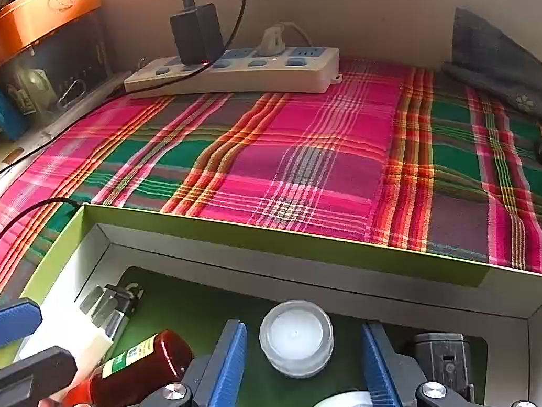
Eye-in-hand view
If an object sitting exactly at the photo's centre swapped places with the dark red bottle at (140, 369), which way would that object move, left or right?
Left.
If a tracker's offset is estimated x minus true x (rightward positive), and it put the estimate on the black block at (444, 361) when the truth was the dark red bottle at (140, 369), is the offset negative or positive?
Positive.
